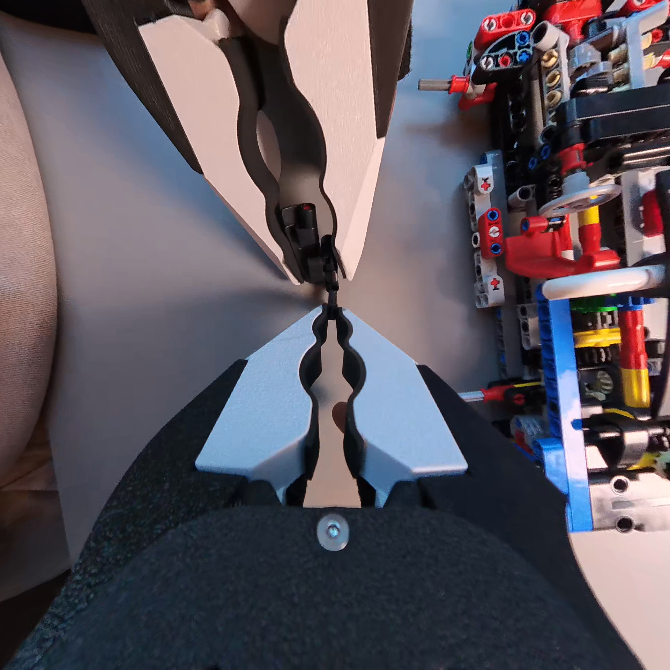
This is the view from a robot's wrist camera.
how far is the point at (418, 124) from the point at (302, 23) in real life
=> 98 mm
Depth to the point at (477, 153), please.
=> 154 mm
the depth at the point at (418, 124)?
=> 155 mm
Need depth of the point at (209, 455) from the camera.
=> 66 mm
farther from camera: the point at (43, 407) or the point at (545, 658)?
=> the point at (43, 407)
From the camera's viewpoint, is the point at (302, 23) closer in than the point at (593, 2)?
=> yep
